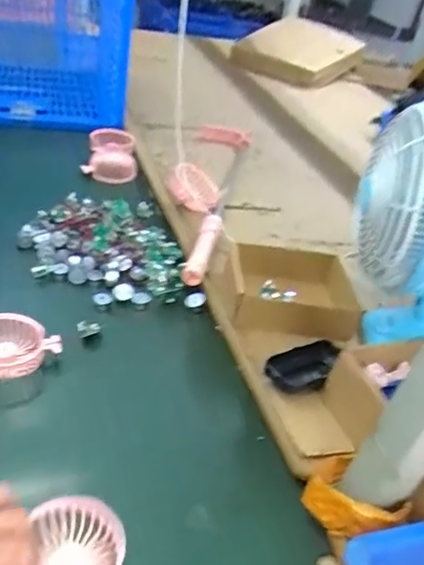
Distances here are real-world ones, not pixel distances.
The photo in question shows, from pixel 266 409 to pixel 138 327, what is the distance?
8.05 inches

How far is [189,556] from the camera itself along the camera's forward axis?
46.0cm

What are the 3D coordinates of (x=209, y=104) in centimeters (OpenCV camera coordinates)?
(-1.1, -53.9, 170.5)

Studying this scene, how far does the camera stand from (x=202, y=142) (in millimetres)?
1210

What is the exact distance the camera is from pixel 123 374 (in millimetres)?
633

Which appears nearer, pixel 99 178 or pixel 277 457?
pixel 277 457

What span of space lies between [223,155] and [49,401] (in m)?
0.710

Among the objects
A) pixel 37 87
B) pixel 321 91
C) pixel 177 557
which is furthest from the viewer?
pixel 321 91

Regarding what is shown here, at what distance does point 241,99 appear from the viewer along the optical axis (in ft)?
5.651

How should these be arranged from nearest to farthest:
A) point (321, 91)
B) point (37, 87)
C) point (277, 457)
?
point (277, 457)
point (37, 87)
point (321, 91)

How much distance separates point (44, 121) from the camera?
3.894ft

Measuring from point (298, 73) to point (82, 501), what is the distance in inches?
60.72

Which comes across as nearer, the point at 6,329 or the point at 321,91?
the point at 6,329

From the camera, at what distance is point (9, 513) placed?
0.389m

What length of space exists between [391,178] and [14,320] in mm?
440

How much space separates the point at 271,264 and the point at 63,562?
19.66 inches

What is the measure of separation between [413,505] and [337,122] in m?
1.543

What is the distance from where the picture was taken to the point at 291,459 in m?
0.546

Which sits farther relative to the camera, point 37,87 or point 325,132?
point 325,132

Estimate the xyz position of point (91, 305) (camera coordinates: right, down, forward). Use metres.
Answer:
(-0.162, 0.031, 0.714)

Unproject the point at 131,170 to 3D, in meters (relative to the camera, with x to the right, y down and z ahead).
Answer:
(-0.157, -0.214, 1.054)

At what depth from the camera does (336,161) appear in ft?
5.462

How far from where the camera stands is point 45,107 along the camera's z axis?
4.007ft
